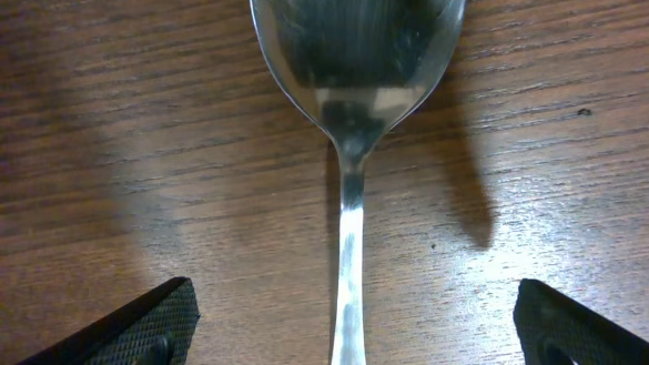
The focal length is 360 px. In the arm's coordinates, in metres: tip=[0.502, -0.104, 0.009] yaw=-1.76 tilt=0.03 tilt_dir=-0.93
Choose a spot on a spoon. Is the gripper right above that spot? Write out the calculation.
Spoon: at (358, 24)
Where the gripper would land: (350, 269)
Error right in the image ≈ 0.002 m
Error up in the image ≈ 0.066 m
Image right, in the arm's axes = (cos(yaw), sin(yaw)) = (cos(-1.76), sin(-1.76)) = (-0.188, -0.982)
Image up, in the arm's axes = (-sin(yaw), cos(yaw)) = (0.982, -0.188)
Move = error right × image right + error up × image up = 0.002 × (-0.188, -0.982) + 0.066 × (0.982, -0.188) = (0.064, -0.014) m
Goal = tip + move = (0.502, -0.104) + (0.064, -0.014) = (0.566, -0.118) m
Distance to move = √(0.064² + (-0.014)²) = 0.066 m
Lined up (within 0.02 m)? 0.066 ≥ 0.02, so no
